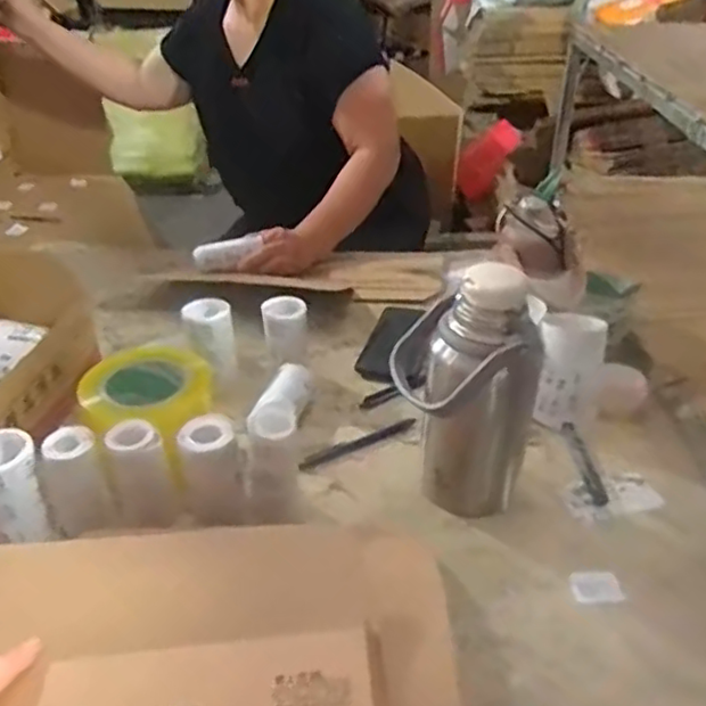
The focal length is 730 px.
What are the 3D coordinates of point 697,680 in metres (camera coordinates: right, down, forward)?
(0.258, 0.245, 0.544)

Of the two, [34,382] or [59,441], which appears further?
[34,382]

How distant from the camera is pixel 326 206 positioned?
1237mm

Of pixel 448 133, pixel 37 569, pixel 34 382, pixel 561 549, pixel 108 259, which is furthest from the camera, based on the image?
pixel 448 133

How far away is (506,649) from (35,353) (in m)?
0.53

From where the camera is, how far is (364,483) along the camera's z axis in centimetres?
71.9

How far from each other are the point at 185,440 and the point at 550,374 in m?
0.39

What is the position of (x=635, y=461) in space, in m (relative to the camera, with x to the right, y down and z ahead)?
(0.297, 0.114, 0.764)

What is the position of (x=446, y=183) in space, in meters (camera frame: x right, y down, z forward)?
(0.302, -0.543, 2.338)

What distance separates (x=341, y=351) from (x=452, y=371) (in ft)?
1.04

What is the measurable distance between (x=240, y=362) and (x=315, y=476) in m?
0.21

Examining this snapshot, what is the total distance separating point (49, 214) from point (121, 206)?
0.494 ft

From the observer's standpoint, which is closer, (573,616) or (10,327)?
(573,616)

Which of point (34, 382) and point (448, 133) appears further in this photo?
point (448, 133)

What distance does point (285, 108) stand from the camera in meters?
1.51

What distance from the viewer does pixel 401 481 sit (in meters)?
0.72

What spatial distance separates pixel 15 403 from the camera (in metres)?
0.71

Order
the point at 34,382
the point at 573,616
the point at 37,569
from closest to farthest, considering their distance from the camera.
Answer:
the point at 37,569, the point at 573,616, the point at 34,382

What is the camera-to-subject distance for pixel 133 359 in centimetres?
75.1

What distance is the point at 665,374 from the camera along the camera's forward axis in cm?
87.3

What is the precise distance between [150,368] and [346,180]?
633 mm

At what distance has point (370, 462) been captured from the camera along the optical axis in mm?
746

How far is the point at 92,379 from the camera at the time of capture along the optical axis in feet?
2.43
